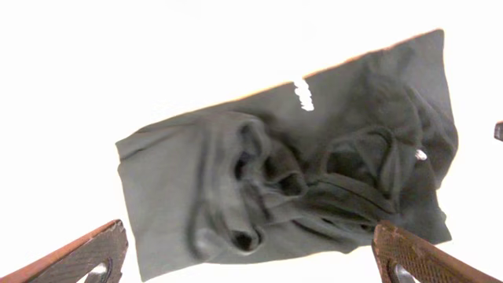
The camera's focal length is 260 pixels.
Question: Which way should the end effector shift to line up with the garment at 264,181, left or right?
[a] right
[b] left
Answer: a

Question: What is the forward (approach-axis) distance from the jaw tips to the garment at 264,181?
[a] 30 centimeters
[b] 7 centimeters
[c] 15 centimeters
Answer: c

